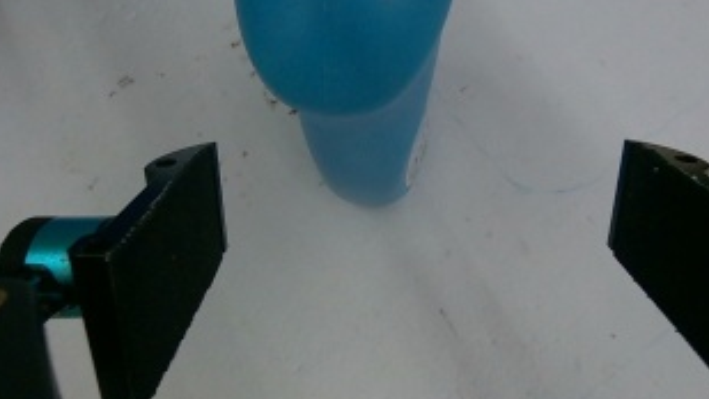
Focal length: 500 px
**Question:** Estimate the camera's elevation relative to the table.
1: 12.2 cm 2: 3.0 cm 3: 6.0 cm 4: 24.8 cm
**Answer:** 4

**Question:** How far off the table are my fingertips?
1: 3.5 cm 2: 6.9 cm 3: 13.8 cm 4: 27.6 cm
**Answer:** 3

